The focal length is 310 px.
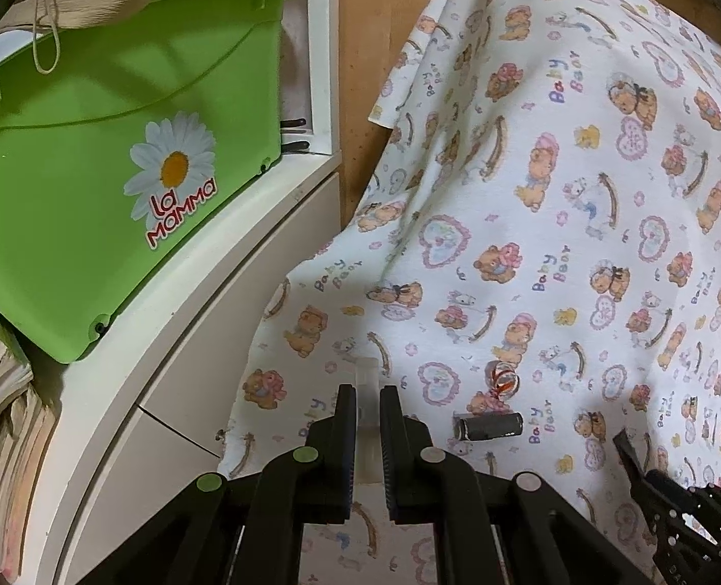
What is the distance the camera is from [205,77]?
211 millimetres

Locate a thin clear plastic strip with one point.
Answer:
(367,382)

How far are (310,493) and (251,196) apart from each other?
0.357 m

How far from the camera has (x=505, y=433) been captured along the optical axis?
0.606 ft

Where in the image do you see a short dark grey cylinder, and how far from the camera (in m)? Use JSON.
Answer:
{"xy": [489, 426], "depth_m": 0.189}

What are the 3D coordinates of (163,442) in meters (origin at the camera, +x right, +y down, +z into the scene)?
(-0.205, 0.151, 0.248)

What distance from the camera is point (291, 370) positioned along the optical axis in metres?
0.225

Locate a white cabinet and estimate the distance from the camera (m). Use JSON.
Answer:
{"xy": [245, 290], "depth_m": 0.340}

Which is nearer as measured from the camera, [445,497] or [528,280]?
[445,497]

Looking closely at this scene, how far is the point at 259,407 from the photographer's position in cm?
20.2

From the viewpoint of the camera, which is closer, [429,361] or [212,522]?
[212,522]

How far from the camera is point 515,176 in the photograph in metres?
0.149

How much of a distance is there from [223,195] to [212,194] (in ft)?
0.065

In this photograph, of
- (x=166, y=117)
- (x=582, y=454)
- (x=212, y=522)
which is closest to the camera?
(x=212, y=522)

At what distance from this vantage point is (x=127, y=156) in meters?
0.178

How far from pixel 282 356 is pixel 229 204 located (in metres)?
0.216

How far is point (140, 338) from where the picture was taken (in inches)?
8.62

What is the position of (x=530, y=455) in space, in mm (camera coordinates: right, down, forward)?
(123, 117, 179)

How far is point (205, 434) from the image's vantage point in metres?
0.319

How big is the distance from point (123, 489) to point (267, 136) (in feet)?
1.438
